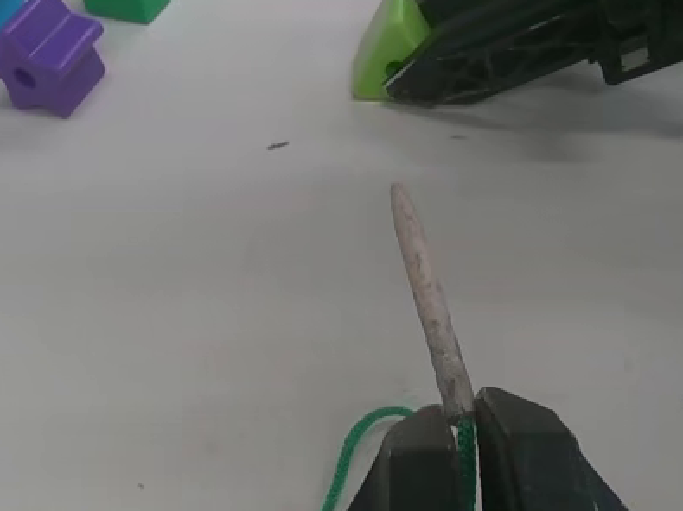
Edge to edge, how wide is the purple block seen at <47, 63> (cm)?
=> 3.8
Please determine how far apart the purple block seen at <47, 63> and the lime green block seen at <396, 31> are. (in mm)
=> 114
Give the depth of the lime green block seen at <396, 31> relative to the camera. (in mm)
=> 225
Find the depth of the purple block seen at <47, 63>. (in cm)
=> 22.0
